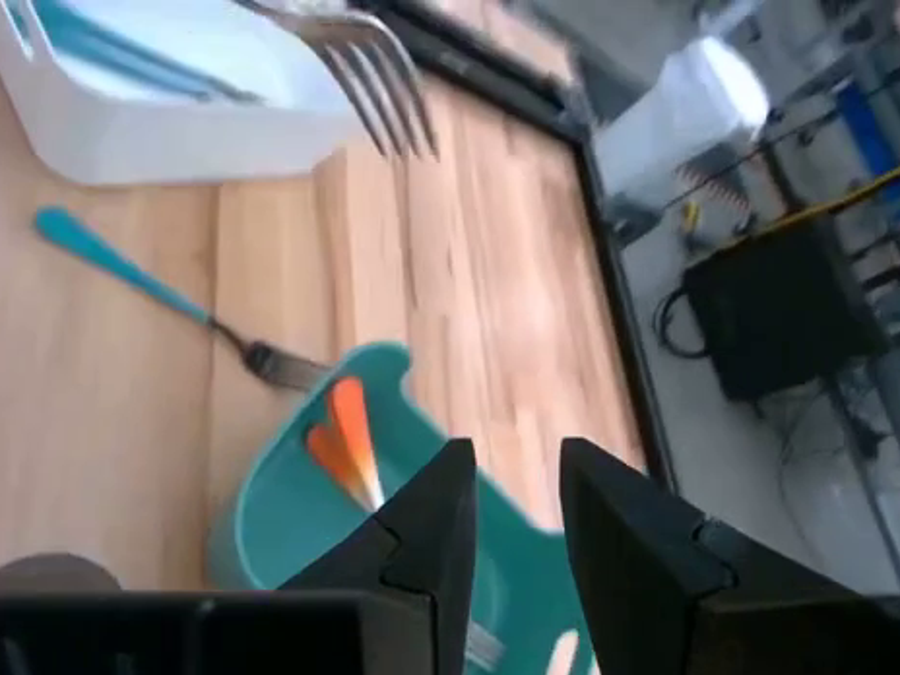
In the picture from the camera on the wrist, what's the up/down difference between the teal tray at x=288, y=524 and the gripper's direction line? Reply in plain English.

Aligning the fingers with the teal tray at x=288, y=524, as seen in the wrist camera, takes a vertical move of 146 mm down.

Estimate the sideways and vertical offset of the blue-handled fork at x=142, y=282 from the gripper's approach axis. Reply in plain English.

The in-plane displacement from the gripper axis to the blue-handled fork at x=142, y=282 amounts to 185 mm left and 26 mm down.

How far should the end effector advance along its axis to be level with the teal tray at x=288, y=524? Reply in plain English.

In the gripper's forward direction, the gap from the tips to the teal tray at x=288, y=524 measures 182 mm.

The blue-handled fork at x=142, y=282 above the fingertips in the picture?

Yes.

